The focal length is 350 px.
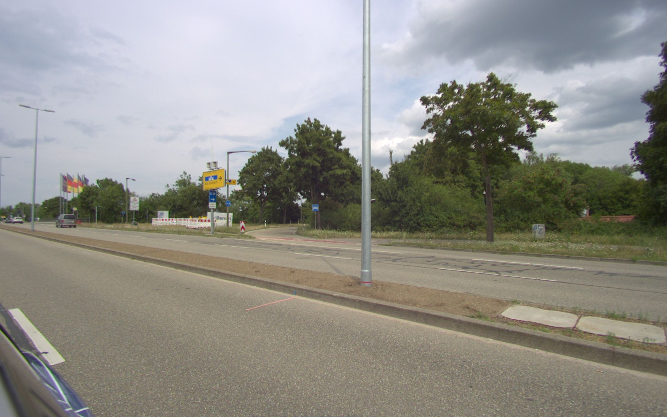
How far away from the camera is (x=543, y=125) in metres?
16.4

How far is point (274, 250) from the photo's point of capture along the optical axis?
15348mm

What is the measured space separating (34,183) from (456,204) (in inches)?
1371

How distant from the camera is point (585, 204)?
22.3 metres

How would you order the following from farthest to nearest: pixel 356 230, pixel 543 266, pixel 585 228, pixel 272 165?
1. pixel 272 165
2. pixel 356 230
3. pixel 585 228
4. pixel 543 266

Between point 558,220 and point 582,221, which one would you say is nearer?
point 582,221

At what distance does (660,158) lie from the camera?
18.3 meters

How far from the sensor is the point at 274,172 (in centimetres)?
5984

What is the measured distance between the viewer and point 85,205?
250 feet

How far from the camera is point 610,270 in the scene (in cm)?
1010

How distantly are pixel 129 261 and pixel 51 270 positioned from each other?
1.89m

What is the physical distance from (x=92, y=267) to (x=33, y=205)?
26.6 m

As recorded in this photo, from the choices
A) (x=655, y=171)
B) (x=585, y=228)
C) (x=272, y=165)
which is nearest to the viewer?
(x=655, y=171)

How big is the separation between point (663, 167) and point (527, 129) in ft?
25.1

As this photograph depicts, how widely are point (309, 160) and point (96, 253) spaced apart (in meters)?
22.6

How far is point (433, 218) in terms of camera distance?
2662 cm

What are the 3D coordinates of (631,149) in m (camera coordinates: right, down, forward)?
(17.92, -3.31, 20.50)

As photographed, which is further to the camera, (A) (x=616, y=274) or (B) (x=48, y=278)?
(A) (x=616, y=274)

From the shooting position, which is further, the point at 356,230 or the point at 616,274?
the point at 356,230

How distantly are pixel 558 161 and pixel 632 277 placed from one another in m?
44.5

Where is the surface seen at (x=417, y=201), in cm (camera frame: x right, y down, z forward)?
(716, -50, 2774)

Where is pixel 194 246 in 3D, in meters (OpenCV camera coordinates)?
(-6.71, 1.89, 17.33)

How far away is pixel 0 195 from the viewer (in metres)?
52.1
